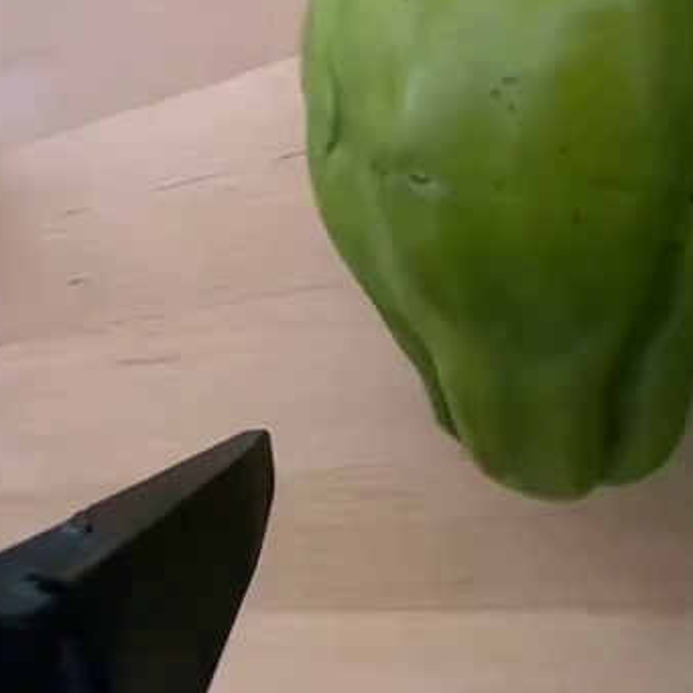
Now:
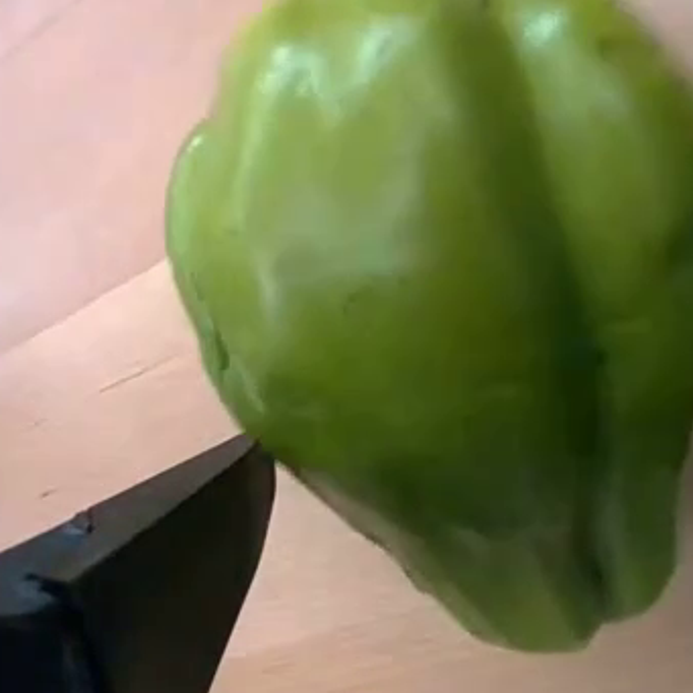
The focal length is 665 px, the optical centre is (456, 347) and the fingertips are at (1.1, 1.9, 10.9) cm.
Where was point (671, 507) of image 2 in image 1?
out of view
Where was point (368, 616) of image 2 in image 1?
[371, 460]
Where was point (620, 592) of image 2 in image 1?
[628, 454]
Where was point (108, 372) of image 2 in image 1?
[164, 174]
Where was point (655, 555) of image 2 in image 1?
[669, 426]
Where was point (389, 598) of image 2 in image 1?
[397, 440]
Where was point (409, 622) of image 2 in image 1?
[409, 468]
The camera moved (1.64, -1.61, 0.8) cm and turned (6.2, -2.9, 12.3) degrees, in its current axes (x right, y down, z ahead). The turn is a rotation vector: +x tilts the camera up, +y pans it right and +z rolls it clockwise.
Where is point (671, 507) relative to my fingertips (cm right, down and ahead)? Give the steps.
Same point in image 1: out of view, so can't triangulate
Estimated depth ≈ 9.2 cm
Right of the camera = (x - centre x) * depth / focal length = (671 - 456) * 9.2 / 665 = 3.0 cm
Down from the camera = (y - centre y) * depth / focal length = (507 - 347) * 9.2 / 665 = 2.2 cm
Offset = (right, down, depth) - fingertips = (3.0, 2.2, 9.2) - (1.1, 1.9, 10.9) = (1.9, 0.3, -1.7) cm
Would closing now pinch that exact spot? yes
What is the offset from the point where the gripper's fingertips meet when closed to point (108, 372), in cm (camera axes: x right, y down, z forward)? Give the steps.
Same point in image 1: (164, 174)
Lens distortion: small
Without the rotation = (164, 174) rotated by (-6.2, 2.9, -12.3) degrees = (186, 311)
Parallax in x = 186 - 108 = 78 px
Pixels from centre = 186 - 456 = -270 px
Depth = (focal length * move right - pixels from centre * move ahead) / parallax = (665 * 1.64 - (-270) * 0.8) / 78 = (1090.6 - (-216)) / 78 = 1306.6 / 78 = 16.8 cm
Right of the camera = (x - centre x) * depth / focal length = (108 - 456) * 16.8 / 665 = -8.8 cm
Down from the camera = (y - centre y) * depth / focal length = (372 - 347) * 16.8 / 665 = 0.6 cm
Offset = (right, down, depth) - fingertips = (-8.8, 0.6, 16.8) - (1.1, 1.9, 10.9) = (-9.9, -1.3, 5.9) cm
Would closing now pinch that exact spot? no
